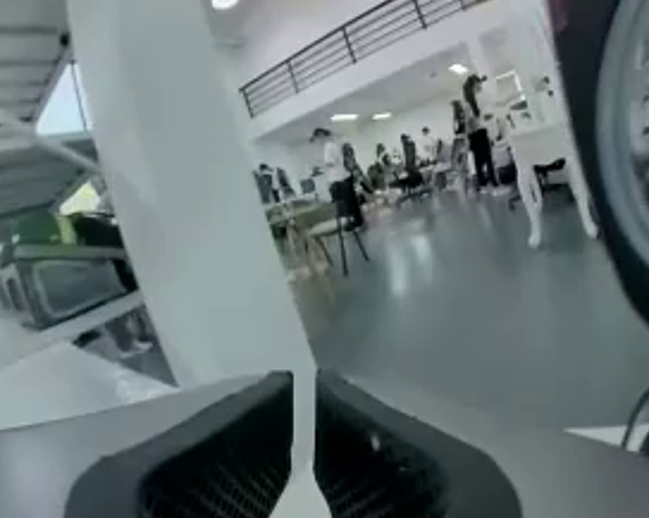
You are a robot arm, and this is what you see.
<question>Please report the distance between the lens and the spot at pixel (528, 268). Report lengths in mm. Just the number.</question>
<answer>2192</answer>
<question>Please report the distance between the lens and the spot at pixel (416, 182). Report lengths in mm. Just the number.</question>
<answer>5545</answer>
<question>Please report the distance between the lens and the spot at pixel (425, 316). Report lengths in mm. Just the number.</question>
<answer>2150</answer>
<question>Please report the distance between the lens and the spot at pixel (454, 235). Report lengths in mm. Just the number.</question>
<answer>3333</answer>
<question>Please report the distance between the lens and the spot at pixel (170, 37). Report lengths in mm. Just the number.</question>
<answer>636</answer>
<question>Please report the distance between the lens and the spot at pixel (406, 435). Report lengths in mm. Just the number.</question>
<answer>77</answer>
